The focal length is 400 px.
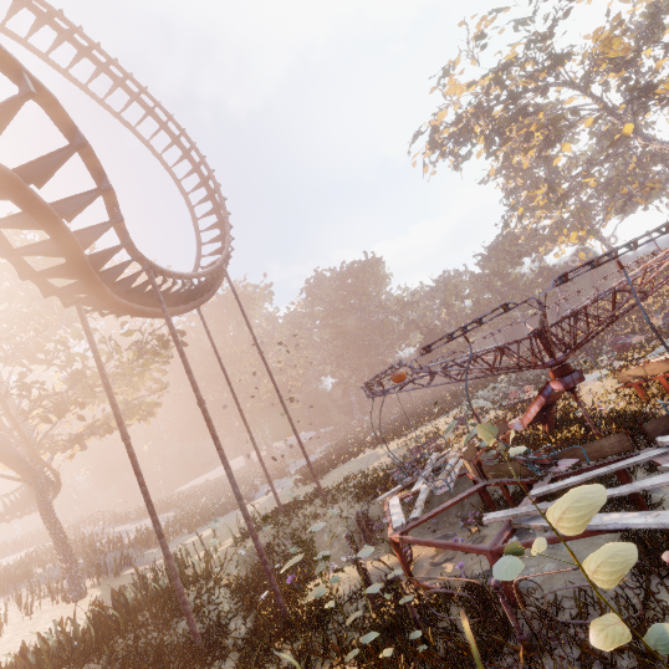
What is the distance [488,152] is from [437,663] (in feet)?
116

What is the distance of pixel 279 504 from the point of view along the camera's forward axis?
17223mm

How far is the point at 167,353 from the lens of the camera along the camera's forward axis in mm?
28881

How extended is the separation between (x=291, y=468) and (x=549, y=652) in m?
49.6

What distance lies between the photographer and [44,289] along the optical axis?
9.54 meters

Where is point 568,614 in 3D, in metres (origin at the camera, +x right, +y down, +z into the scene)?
(3.15, 3.77, 5.23)

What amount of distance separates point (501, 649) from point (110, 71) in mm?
25741

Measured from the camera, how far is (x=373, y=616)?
829 cm

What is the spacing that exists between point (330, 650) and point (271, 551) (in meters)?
7.38

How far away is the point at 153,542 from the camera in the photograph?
27.9 meters

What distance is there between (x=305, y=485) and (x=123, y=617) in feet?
51.9

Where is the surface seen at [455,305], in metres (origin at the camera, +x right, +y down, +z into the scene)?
(23.00, -5.40, 75.56)

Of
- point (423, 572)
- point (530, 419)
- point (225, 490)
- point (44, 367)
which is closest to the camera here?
point (423, 572)

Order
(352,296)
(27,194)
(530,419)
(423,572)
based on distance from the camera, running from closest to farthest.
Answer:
(27,194), (423,572), (530,419), (352,296)

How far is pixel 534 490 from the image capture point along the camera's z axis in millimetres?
7502

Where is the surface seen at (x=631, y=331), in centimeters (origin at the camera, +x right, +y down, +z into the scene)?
(2243, -18, 3009)

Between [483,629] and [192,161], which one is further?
[192,161]

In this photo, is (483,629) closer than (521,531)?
Yes

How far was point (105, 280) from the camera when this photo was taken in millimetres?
9498

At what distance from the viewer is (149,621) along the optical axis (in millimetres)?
10303

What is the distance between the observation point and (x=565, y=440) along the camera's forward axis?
36.0ft

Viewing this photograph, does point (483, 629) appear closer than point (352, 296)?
Yes

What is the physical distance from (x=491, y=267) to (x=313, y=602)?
62431mm
